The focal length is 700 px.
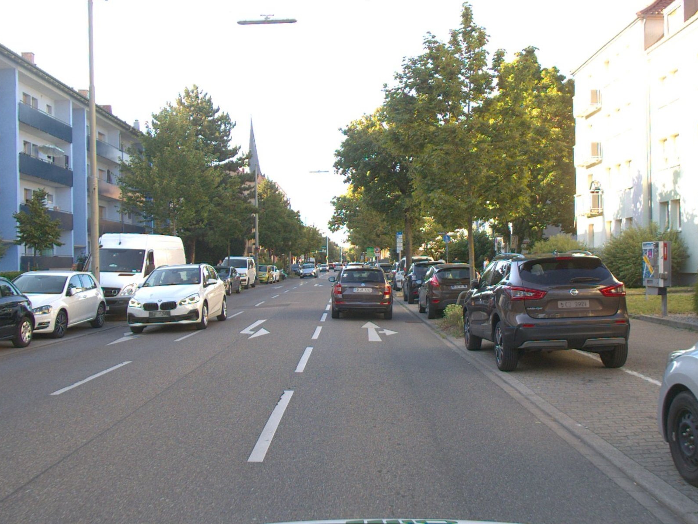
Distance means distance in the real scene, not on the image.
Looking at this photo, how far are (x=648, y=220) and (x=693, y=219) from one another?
13.1ft

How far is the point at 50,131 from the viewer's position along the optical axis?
43644mm

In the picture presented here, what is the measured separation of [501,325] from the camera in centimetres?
1010

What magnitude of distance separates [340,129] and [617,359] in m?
25.8

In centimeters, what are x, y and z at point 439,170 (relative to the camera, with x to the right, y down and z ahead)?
(194, -184, 1495)

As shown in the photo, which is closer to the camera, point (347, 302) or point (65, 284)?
point (65, 284)

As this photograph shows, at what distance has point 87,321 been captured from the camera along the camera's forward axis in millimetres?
18104

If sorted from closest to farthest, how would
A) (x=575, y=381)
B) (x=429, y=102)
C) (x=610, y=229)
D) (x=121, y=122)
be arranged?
(x=575, y=381) < (x=429, y=102) < (x=610, y=229) < (x=121, y=122)

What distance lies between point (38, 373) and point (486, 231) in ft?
170

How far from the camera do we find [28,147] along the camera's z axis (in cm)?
4383

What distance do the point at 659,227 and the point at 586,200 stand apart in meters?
7.14

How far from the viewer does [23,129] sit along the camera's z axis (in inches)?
1647

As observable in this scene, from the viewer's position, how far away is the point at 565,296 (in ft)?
30.8

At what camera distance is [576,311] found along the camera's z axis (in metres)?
9.34

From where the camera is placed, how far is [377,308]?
1884cm

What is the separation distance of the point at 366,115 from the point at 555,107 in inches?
596

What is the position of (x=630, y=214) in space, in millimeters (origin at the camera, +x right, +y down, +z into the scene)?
(13981, -2258, 34662)

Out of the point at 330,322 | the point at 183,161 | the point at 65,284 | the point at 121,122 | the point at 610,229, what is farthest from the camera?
the point at 121,122

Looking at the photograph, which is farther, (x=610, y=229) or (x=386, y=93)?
(x=610, y=229)

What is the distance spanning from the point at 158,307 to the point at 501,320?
961cm

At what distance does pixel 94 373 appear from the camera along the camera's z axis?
1013 cm

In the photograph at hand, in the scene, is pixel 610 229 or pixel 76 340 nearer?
pixel 76 340

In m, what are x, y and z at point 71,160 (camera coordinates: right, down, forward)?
(-18.50, -6.41, 47.32)
